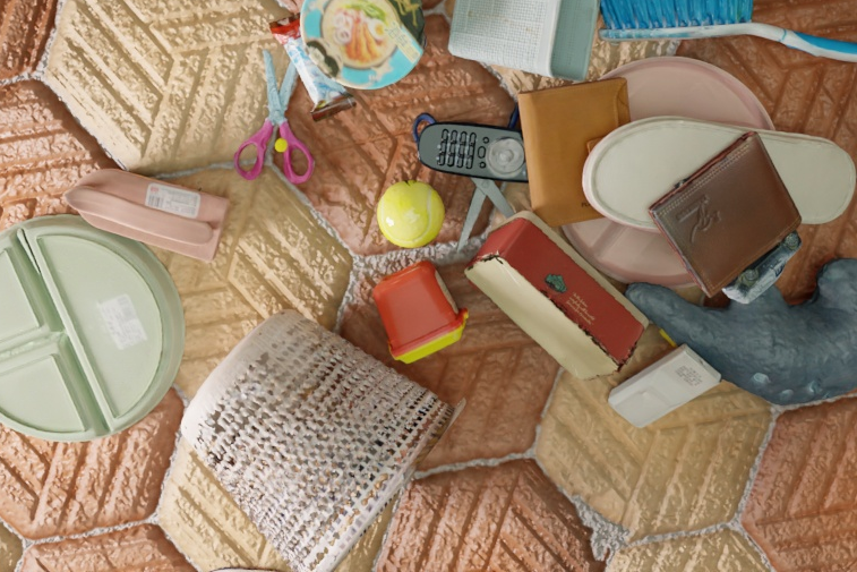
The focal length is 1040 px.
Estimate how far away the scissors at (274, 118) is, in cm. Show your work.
Edge pixels: (272, 57), (240, 175)
Actual size across the line of sight ≈ 11.8 cm
Apparent size = √((272 − 240)² + (175 − 57)²) = 122 px
Distance from the camera = focal length × actual size / apparent size = 1040 × 11.8 / 122 = 100.6 cm
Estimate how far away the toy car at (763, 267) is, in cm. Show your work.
Edge pixels: (730, 300), (801, 242)
Actual size across the line of sight ≈ 8.6 cm
Apparent size = √((801 − 730)² + (300 − 242)²) = 92 px
Distance from the camera = focal length × actual size / apparent size = 1040 × 8.6 / 92 = 97.2 cm
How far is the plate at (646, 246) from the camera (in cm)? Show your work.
Edge pixels: (709, 63), (602, 272)
Actual size across the line of sight ≈ 23.1 cm
Apparent size = √((709 − 602)² + (272 − 63)²) = 235 px
Distance from the camera = focal length × actual size / apparent size = 1040 × 23.1 / 235 = 102.2 cm
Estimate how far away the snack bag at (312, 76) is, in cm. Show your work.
Edge pixels: (289, 17), (335, 113)
Actual size across the line of sight ≈ 10.2 cm
Apparent size = √((335 − 289)² + (113 − 17)²) = 106 px
Distance from the camera = focal length × actual size / apparent size = 1040 × 10.2 / 106 = 100.1 cm
